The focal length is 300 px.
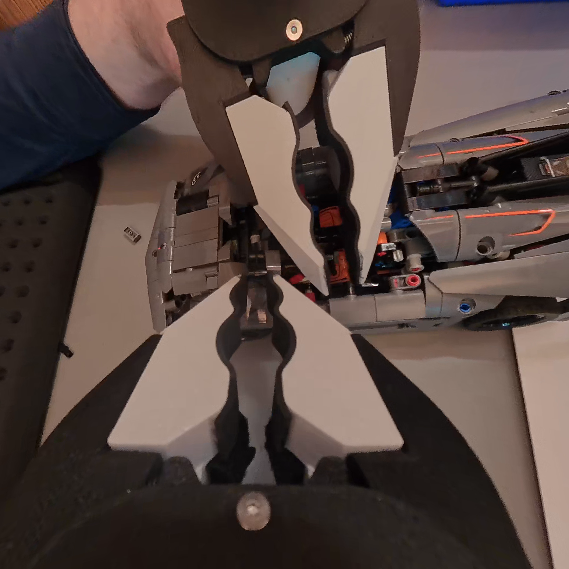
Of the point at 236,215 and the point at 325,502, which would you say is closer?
the point at 325,502

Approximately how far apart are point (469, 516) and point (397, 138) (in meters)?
0.135

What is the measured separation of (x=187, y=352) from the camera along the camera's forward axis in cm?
8.3

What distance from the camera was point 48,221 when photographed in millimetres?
240

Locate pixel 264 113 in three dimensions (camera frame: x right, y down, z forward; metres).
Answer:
(-0.009, -0.070, 0.128)

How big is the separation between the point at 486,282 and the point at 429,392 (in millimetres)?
79

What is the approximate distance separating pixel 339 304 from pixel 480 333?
0.342 feet

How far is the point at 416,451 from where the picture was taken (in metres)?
0.063

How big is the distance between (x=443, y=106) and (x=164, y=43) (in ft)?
0.718

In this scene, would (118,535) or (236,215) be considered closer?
(118,535)

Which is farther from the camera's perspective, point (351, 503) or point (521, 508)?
point (521, 508)

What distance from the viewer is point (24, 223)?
0.241 m

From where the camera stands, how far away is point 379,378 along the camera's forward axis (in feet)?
0.265

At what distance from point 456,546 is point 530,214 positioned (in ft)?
0.516

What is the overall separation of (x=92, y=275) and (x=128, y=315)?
0.175 feet

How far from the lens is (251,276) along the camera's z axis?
169mm

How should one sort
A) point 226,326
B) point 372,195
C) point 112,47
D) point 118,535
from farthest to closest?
point 112,47, point 372,195, point 226,326, point 118,535

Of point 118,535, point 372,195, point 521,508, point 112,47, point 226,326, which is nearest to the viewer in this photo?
point 118,535

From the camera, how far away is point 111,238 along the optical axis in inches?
9.99

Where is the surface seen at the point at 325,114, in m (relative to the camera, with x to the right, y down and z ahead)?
(0.016, -0.070, 0.132)

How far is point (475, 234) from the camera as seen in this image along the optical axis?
6.09 inches

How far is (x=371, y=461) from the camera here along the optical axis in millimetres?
60

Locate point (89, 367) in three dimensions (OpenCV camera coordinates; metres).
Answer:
(-0.154, 0.066, 0.215)
